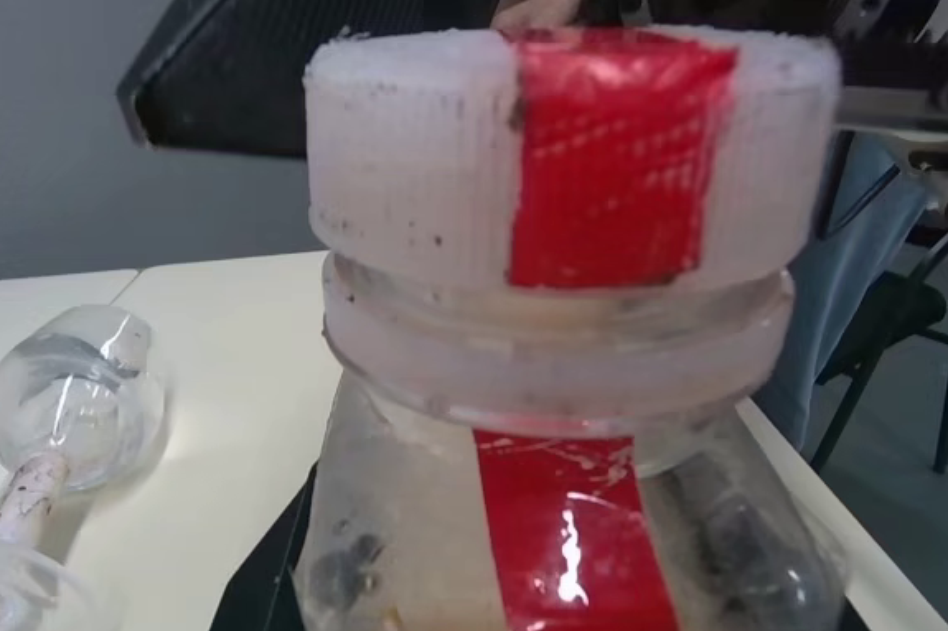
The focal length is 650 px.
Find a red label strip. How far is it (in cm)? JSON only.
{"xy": [624, 106], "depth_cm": 5.7}
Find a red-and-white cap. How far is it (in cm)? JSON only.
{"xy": [599, 158], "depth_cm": 5.9}
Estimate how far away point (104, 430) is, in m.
0.275
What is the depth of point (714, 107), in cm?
5.7
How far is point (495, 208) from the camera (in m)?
0.062
